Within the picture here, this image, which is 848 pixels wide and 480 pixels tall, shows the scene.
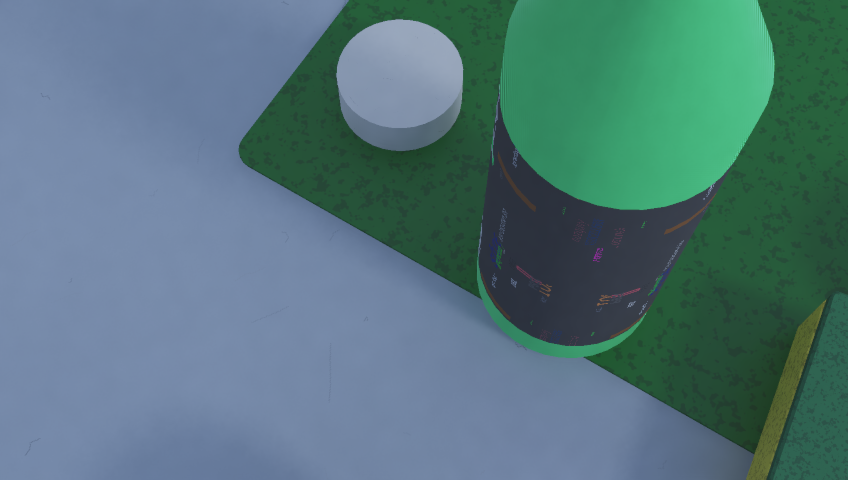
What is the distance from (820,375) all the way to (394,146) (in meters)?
0.18

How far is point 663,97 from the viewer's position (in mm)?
249

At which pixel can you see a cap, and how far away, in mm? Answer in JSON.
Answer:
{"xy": [400, 84], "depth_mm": 430}

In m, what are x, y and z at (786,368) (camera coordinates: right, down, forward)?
(0.134, 0.048, 0.397)

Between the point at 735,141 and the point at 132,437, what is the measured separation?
245 millimetres

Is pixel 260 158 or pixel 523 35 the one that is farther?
pixel 260 158

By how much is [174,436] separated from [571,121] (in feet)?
0.69

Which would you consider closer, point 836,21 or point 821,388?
point 821,388

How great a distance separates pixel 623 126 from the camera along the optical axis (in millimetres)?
255

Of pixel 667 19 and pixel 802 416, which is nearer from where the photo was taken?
pixel 667 19

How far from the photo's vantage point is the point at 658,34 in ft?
0.78

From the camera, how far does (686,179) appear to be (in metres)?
0.27

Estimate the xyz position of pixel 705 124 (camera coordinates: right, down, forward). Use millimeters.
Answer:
(67, -28, 256)

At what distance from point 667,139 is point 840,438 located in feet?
0.51

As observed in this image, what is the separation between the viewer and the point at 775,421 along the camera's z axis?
0.38 metres

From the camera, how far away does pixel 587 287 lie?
0.34m

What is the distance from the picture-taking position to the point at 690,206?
29.2 cm

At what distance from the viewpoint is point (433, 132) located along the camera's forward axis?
43.3cm
